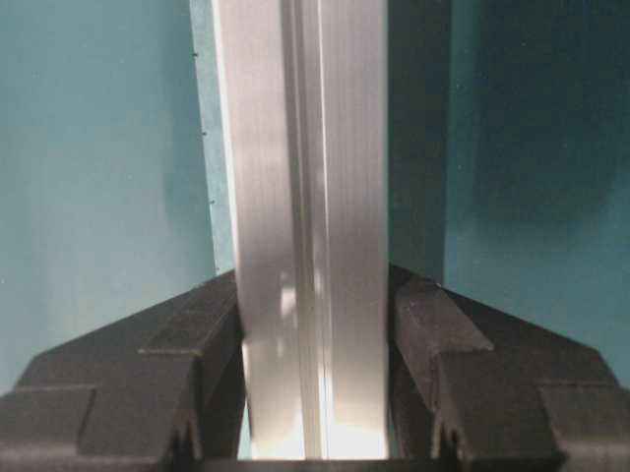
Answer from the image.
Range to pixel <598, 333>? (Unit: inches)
7.3
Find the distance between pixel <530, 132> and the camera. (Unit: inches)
6.6
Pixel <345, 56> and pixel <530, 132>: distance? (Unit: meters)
0.080
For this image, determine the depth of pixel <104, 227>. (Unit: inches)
7.1
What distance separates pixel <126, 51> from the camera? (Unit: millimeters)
162
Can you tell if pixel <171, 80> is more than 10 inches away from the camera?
no
